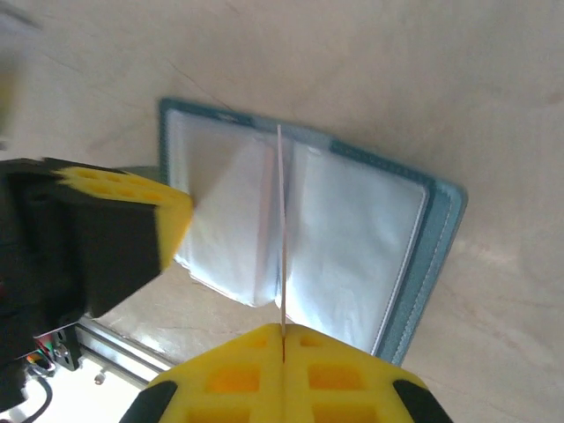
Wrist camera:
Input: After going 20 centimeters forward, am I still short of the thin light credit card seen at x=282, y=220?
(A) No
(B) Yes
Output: A
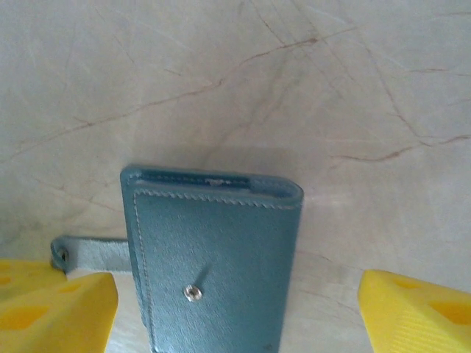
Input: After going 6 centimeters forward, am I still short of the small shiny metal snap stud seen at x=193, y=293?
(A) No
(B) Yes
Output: A
